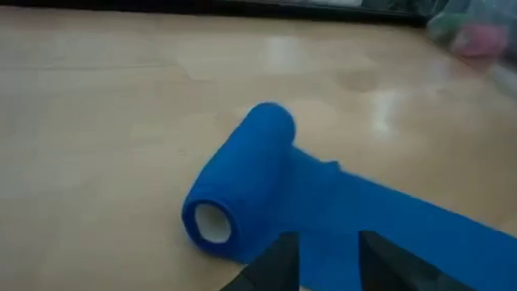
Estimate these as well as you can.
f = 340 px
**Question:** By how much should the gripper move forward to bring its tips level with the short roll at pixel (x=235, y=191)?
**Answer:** 0.043 metres

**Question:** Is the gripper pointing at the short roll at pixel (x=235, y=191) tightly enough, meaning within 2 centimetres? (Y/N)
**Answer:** N

